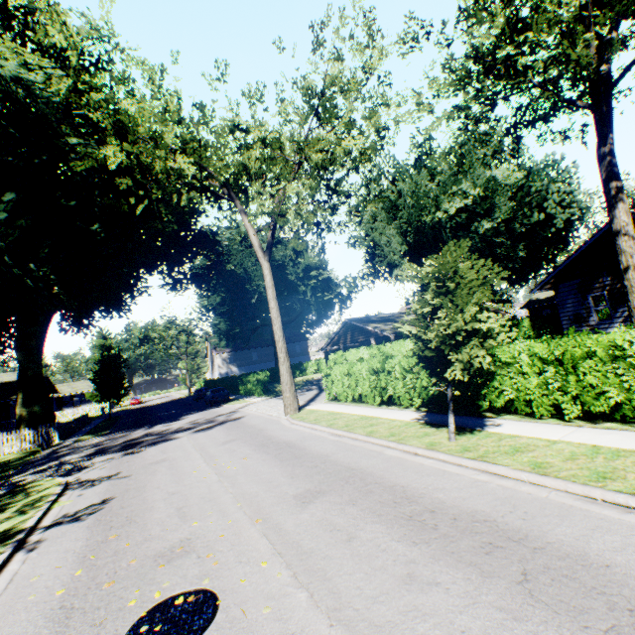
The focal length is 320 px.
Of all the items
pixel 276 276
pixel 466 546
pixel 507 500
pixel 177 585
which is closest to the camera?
pixel 466 546

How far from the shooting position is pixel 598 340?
26.2 ft

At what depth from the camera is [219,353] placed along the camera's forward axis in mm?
62500

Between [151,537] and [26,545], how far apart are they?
337 centimetres

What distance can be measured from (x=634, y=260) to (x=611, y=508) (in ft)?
35.2

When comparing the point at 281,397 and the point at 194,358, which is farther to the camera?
the point at 194,358

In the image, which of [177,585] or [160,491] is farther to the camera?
[160,491]

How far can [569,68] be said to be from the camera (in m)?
8.93

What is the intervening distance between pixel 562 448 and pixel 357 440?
5597 mm

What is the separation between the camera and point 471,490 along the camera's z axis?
19.4ft

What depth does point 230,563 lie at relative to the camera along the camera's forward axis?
16.5 ft

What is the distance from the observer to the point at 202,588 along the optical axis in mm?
4539

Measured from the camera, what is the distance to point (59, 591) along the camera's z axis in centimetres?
511

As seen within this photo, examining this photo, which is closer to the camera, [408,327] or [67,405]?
[408,327]

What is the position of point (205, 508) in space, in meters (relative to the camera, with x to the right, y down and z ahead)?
(-2.56, 4.38, 7.29)

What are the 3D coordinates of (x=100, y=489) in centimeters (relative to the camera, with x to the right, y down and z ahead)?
(-703, 558, 1030)

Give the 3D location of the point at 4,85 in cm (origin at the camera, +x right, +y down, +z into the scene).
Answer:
(-1619, -1198, 1642)

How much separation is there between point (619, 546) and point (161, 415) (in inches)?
1352

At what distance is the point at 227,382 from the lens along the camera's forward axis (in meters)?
43.2

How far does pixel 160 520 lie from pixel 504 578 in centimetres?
679

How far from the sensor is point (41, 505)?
9414mm

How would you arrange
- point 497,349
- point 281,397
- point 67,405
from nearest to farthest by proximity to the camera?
point 497,349 < point 281,397 < point 67,405

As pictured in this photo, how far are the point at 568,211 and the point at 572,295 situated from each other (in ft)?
58.1
